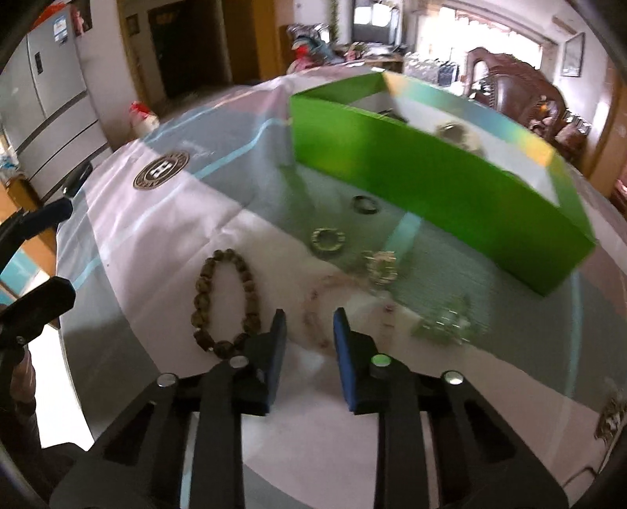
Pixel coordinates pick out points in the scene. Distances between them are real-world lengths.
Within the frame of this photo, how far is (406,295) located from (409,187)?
8.2cm

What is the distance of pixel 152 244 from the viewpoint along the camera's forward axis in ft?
0.58

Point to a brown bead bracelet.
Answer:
[225, 298]

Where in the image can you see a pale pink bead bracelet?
(314, 309)

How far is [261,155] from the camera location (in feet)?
0.79

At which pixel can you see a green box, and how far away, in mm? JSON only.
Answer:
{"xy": [431, 188], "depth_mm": 155}

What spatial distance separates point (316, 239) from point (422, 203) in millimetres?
88

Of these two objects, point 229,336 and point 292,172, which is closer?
point 229,336

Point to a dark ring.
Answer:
(365, 204)

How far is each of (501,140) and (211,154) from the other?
379mm

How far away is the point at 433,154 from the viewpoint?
135 mm

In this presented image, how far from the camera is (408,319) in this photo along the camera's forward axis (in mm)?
136

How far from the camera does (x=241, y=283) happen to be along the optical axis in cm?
15.4

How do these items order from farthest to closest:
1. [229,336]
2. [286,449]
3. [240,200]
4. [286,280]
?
1. [240,200]
2. [286,280]
3. [229,336]
4. [286,449]

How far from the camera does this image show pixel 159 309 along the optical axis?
0.14m

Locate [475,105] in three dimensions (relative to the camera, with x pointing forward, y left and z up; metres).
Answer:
(0.215, -0.218, 0.198)

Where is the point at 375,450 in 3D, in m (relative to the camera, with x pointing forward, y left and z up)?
(0.092, -0.034, -0.103)

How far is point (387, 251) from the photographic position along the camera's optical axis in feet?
0.54

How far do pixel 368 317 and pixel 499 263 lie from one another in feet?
0.40

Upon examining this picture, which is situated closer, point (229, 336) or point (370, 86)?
point (229, 336)

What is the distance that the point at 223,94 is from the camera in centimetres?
287.3

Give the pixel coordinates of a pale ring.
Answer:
(328, 239)
